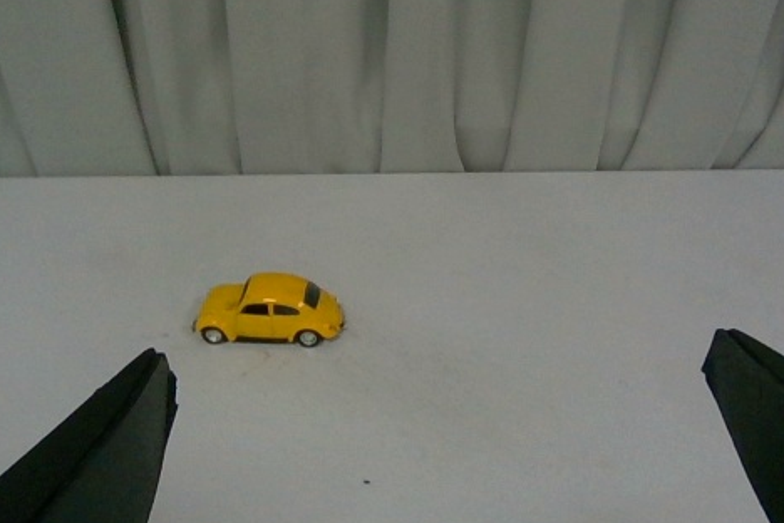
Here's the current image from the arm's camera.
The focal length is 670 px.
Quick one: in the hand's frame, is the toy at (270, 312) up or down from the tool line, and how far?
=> down by 22.6 centimetres
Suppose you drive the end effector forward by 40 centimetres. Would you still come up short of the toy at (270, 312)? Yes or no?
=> no
